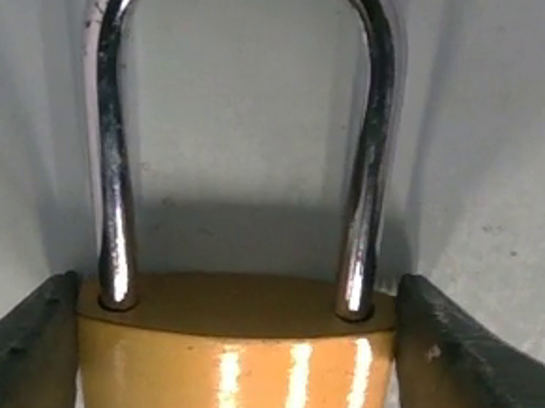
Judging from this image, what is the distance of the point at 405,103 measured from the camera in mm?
127

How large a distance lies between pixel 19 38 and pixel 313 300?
0.219ft

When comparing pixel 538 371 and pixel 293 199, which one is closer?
pixel 538 371

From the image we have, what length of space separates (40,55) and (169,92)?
0.020 m

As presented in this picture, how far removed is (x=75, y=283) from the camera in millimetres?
141

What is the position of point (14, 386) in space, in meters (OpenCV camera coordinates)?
(-0.031, 0.022, 0.095)

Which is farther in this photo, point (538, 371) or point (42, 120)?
point (42, 120)

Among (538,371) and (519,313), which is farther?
(519,313)

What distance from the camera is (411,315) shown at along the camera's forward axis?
0.422 feet

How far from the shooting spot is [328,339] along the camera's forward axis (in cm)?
13.7

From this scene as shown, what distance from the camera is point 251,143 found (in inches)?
5.17

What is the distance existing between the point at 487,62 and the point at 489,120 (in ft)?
0.034

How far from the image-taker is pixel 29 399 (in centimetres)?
10.0

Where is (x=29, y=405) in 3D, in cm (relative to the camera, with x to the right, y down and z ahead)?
(-3.1, 2.5, 10.0)

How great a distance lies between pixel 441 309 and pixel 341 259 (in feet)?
0.072

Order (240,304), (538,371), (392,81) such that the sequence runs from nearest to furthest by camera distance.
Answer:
(538,371), (392,81), (240,304)

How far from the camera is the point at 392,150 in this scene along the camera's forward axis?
0.128 metres

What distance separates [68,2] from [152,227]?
0.140ft

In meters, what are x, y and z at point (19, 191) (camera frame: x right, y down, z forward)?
(-0.043, -0.002, 0.136)

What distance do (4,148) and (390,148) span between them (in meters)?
0.063

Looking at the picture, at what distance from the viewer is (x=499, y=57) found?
12.3 cm

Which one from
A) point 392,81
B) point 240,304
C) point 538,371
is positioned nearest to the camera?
point 538,371

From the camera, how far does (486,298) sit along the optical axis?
0.504 ft
